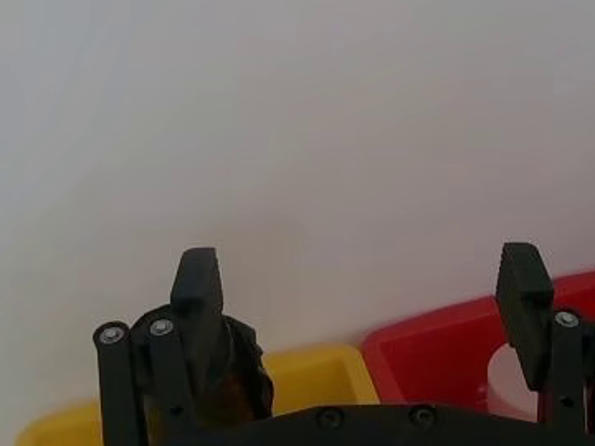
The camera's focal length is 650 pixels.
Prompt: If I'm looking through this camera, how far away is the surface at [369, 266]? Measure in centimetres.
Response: around 33.5 centimetres

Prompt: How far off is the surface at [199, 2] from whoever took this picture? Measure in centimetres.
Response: around 25.8 centimetres

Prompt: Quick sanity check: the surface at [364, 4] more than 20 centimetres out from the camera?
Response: yes

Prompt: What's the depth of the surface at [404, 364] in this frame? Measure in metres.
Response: around 0.360 metres

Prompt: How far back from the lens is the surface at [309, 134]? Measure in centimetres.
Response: around 29.5 centimetres

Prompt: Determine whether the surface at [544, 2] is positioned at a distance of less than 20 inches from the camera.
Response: yes

